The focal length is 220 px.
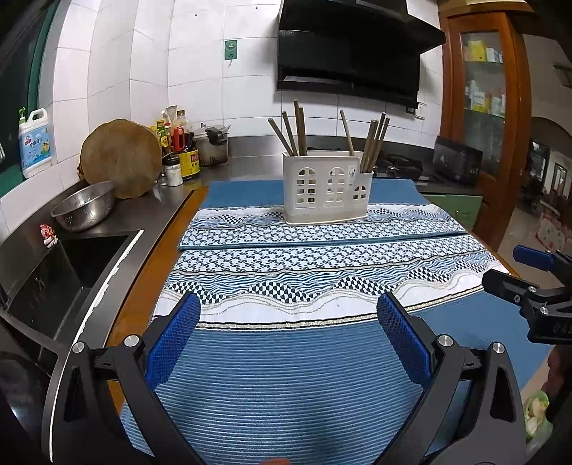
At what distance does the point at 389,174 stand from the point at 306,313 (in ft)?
2.94

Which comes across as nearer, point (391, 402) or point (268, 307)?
point (391, 402)

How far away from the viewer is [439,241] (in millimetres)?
401

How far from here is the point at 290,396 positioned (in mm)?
172

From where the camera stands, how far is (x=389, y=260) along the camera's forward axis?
0.36m

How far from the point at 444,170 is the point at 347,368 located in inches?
50.80

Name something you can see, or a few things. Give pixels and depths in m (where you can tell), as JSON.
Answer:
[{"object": "round chopping block", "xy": [122, 157], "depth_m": 0.586}, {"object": "white plastic utensil holder", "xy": [327, 188], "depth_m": 0.429}, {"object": "steel colander", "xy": [86, 206]}, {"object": "sink", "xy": [72, 258]}]

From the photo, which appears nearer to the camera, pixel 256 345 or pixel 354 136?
pixel 256 345

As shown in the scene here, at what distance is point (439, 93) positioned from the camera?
1085 millimetres

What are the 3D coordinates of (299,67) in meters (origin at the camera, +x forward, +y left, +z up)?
(0.918, -0.057, 0.854)

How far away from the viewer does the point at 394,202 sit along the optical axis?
577 millimetres

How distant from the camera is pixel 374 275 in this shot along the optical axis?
0.33 metres

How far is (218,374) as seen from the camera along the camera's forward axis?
0.620 ft

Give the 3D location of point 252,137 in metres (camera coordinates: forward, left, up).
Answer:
(1.146, 0.199, 0.522)

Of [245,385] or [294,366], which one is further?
[294,366]

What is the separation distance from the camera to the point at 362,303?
11.02 inches

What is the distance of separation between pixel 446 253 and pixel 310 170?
0.33m

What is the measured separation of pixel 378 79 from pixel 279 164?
79.5 cm
